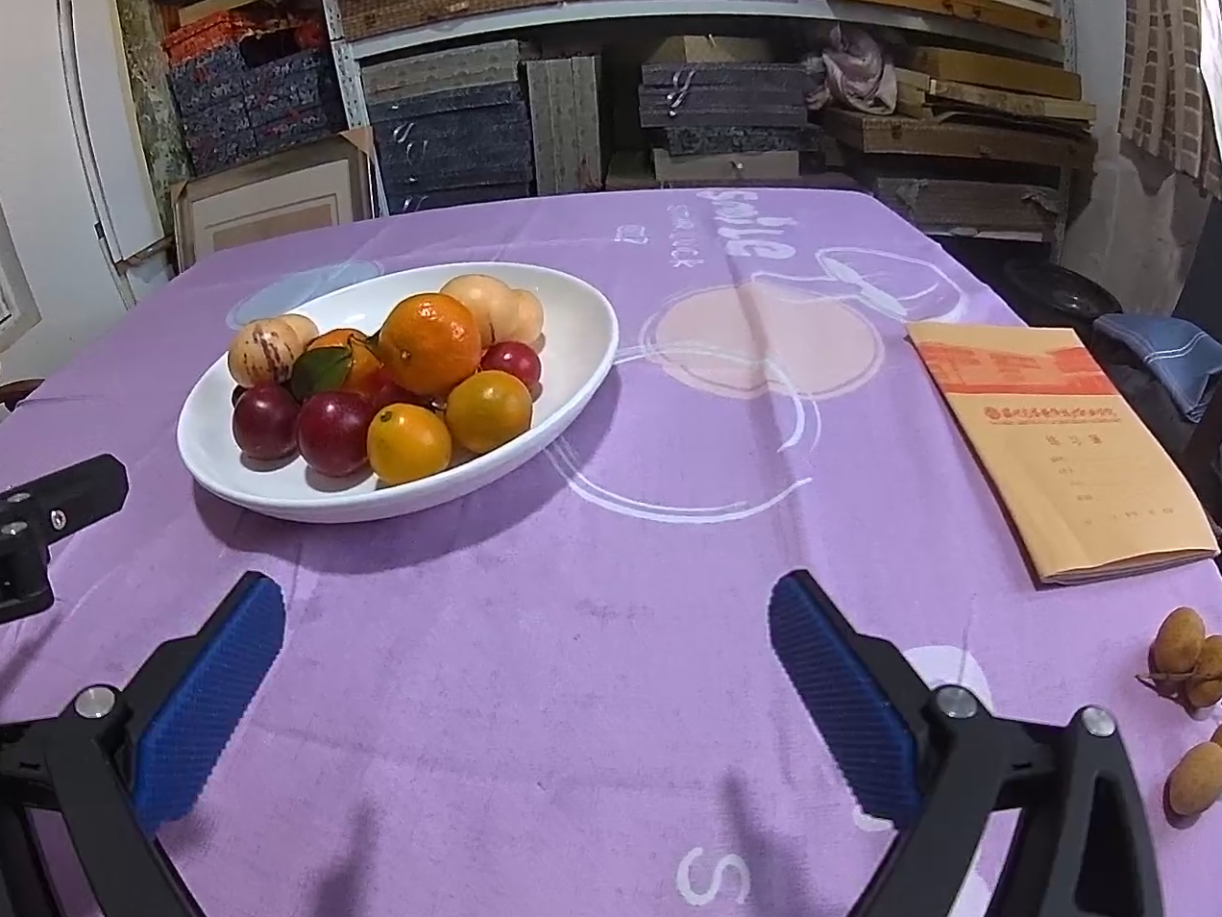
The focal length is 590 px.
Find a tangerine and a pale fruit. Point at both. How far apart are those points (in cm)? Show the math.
Tangerine: pixel (429, 337), depth: about 26.0 cm
Pale fruit: pixel (488, 298), depth: about 29.1 cm
Difference in the image plane: about 3.4 cm
Depth difference = 29.1 - 26.0 = 3.1 cm
Distance = sqrt(difference in the image plane^2 + depth difference^2) = sqrt(3.4^2 + 3.1^2) = 4.6 cm
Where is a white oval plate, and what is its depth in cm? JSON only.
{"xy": [579, 315], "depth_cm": 35.1}
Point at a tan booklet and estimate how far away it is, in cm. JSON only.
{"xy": [1033, 381], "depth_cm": 26.3}
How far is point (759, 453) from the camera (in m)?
0.266
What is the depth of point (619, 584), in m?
0.217
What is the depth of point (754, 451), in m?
0.267
